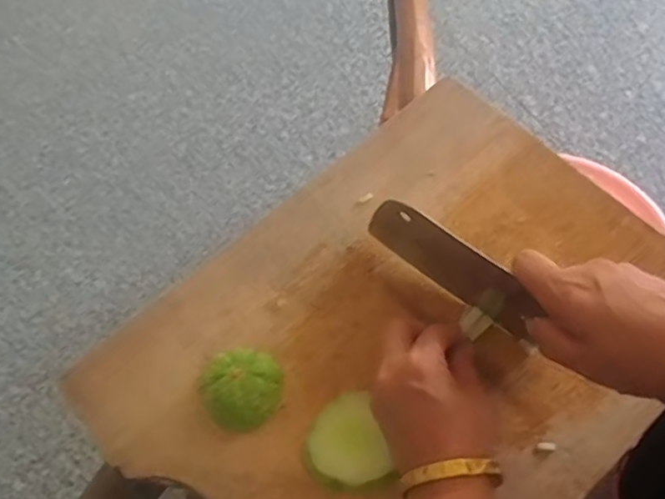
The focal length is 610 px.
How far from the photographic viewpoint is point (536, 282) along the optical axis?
0.336 m

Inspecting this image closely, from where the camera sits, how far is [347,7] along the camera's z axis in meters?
1.133

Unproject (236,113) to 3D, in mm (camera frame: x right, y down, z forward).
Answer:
(-162, -231, 1048)

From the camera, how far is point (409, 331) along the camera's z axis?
1.280 ft

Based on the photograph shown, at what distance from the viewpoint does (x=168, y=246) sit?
37.27 inches

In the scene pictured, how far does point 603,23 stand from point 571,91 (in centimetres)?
16.4

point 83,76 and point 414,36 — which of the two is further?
point 83,76

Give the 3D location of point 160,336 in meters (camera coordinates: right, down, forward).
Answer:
(-0.122, 0.062, 0.444)

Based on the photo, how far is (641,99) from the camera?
97.6 cm

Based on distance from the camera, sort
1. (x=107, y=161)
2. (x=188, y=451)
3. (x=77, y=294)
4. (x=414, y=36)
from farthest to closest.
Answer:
(x=107, y=161)
(x=77, y=294)
(x=414, y=36)
(x=188, y=451)

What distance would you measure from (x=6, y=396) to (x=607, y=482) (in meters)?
0.790

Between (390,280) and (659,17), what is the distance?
916 millimetres

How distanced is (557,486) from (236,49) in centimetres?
95.8

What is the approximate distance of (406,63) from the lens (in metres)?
0.589

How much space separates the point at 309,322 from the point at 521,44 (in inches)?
32.24

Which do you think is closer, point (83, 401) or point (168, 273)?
point (83, 401)

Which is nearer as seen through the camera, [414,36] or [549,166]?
[549,166]

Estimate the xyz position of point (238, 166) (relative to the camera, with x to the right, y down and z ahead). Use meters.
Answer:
(-0.151, -0.134, 0.996)

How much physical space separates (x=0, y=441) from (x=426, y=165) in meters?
0.698

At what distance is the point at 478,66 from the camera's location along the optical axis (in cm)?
105.4

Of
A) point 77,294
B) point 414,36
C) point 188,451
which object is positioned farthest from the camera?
point 77,294

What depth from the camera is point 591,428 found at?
0.380 m

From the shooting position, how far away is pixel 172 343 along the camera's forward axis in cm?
44.2
